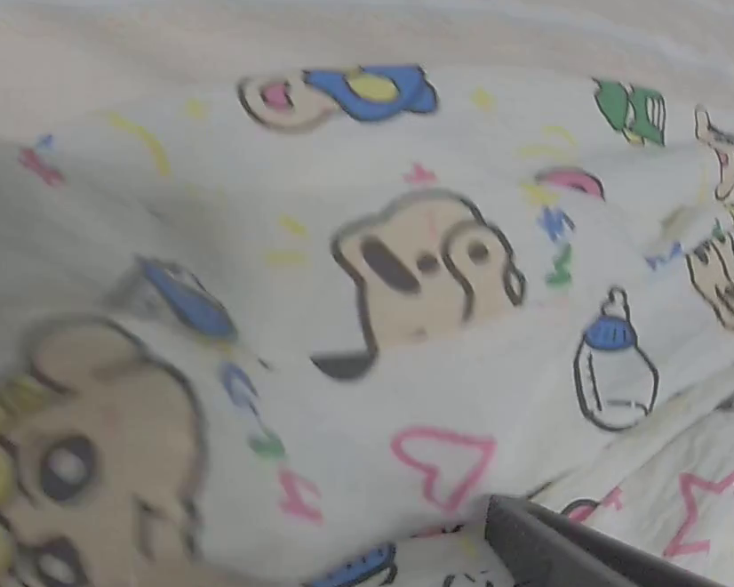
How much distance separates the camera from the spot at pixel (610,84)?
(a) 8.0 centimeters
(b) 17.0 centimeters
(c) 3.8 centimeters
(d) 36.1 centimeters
(b)
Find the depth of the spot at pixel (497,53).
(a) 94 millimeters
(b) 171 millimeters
(b)
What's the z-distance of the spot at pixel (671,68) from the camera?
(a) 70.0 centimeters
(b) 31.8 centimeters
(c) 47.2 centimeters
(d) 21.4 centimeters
(d)
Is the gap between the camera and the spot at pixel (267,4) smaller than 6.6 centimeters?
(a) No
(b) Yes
(a)
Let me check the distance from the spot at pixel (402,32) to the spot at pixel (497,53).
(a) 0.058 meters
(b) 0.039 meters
(b)
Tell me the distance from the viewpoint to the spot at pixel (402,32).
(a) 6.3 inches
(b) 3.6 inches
(a)
